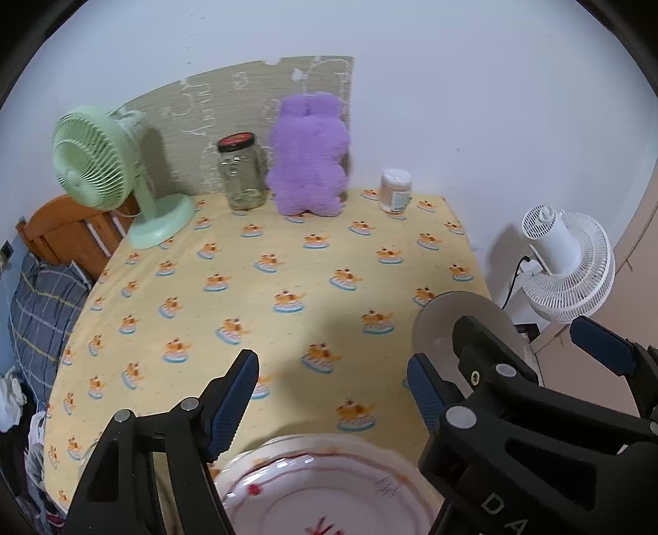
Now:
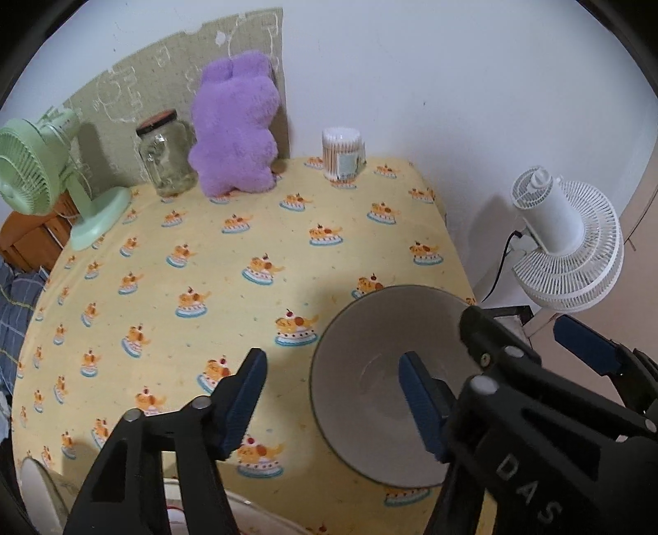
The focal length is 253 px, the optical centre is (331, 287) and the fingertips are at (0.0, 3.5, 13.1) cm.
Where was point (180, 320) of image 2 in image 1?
[279, 315]
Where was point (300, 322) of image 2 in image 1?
[380, 317]
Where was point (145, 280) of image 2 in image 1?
[235, 281]
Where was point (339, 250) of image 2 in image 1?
[401, 268]
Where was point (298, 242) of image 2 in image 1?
[370, 260]
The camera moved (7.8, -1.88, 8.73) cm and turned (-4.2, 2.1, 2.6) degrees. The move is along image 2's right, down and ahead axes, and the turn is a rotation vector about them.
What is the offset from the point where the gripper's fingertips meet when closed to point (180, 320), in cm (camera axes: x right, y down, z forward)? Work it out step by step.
Same point in image 1: (279, 315)
Lens distortion: too large to triangulate
Estimated depth: about 22.2 cm
Right of the camera: about -15.4 cm
Down from the camera: about 3.4 cm
From the fingertips = (right, down, depth) - fingertips = (-15.4, 3.4, 22.2) - (0.0, 3.5, 13.1) = (-15.4, -0.1, 9.1) cm
Between the fingers? no
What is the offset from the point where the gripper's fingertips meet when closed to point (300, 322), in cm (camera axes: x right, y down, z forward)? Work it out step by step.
Same point in image 1: (380, 317)
Lens distortion: small
Without the rotation = (380, 317) rotated by (4.2, -2.1, -2.6) degrees = (371, 296)
Shift in x = 371 - 300 = 71 px
Pixels from centre = 371 - 331 = 40 px
Depth = (focal length * move right - pixels from centre * move ahead) / shift = (253 * 7.8 - 40 * 8.73) / 71 = (1973.4 - 349.2) / 71 = 1624.2 / 71 = 22.9 cm
Right of the camera = (x - centre x) * depth / focal length = (300 - 331) * 22.9 / 253 = -2.8 cm
Down from the camera = (y - centre y) * depth / focal length = (322 - 287) * 22.9 / 253 = 3.2 cm
From the fingertips = (right, down, depth) - fingertips = (-2.8, 3.2, 22.9) - (0.0, 3.5, 13.1) = (-2.8, -0.3, 9.8) cm
Between the fingers? no
